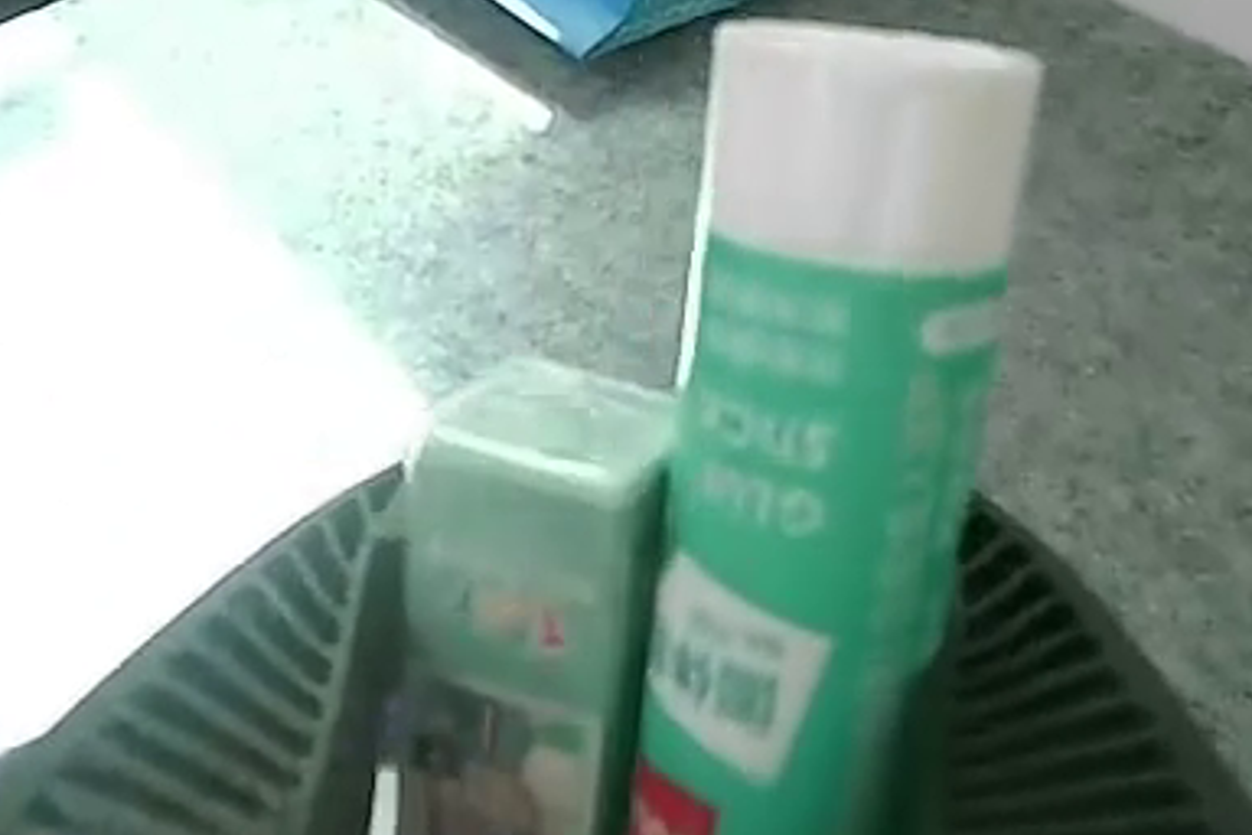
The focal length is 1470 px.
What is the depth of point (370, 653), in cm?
10.6
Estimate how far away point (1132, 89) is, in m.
0.48
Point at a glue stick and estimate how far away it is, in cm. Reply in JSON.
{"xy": [862, 145], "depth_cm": 8.7}
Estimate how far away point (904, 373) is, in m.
0.09
